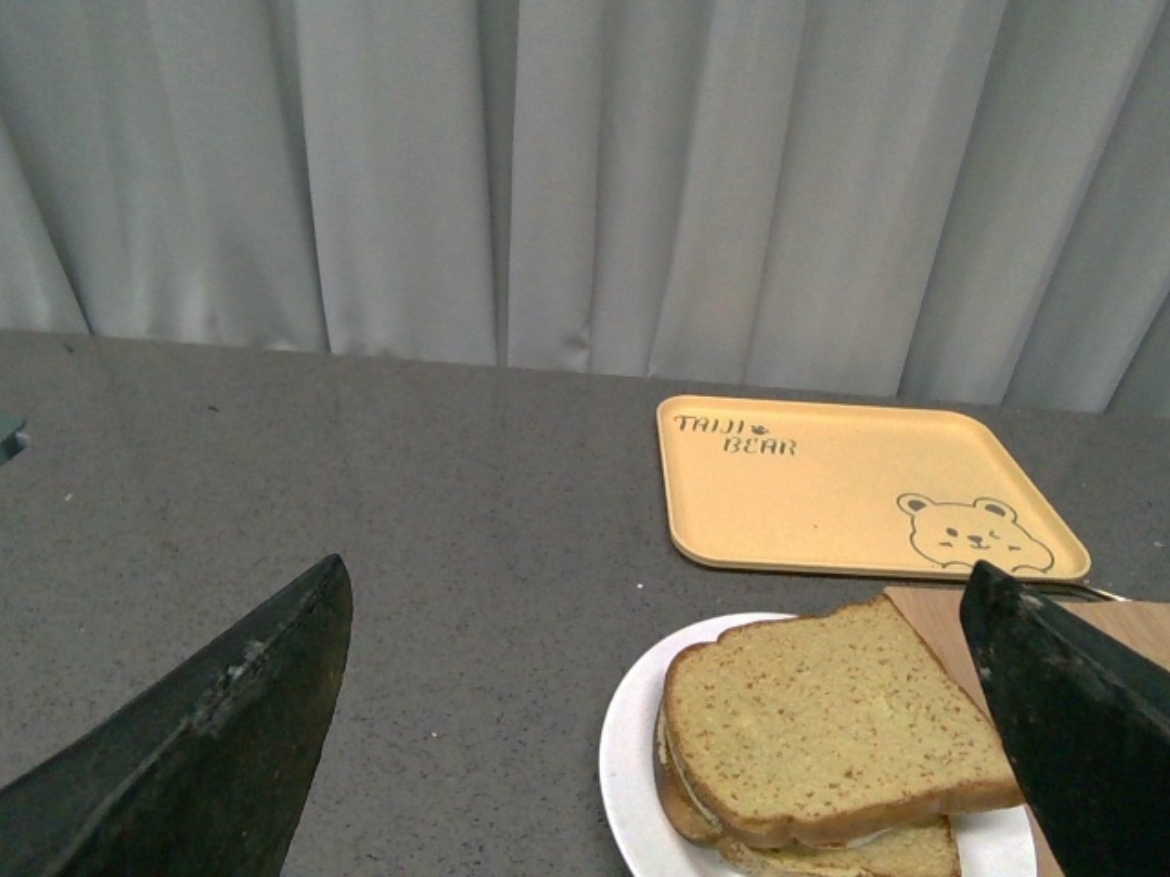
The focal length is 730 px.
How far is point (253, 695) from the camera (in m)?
0.074
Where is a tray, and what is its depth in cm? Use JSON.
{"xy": [777, 485], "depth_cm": 60.5}
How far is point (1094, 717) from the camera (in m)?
0.076
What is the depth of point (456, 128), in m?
0.618
